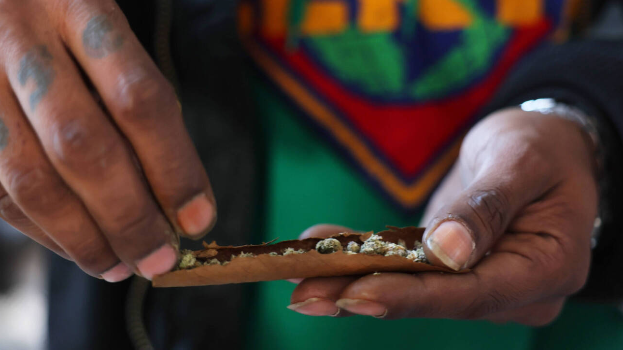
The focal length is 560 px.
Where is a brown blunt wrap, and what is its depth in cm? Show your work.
Pixel: (295, 261)
Edges: (154, 276), (454, 272)
Size in pixels = √((454 - 154)² + (276 - 272)²) = 300 px
Actual size ≈ 10.5 cm
Distance from the camera = focal length · actual size / size in pixels = 560 · 10.5 / 300 = 19.6 cm
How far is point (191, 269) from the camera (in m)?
0.191
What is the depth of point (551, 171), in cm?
22.4
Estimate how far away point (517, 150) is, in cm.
22.3
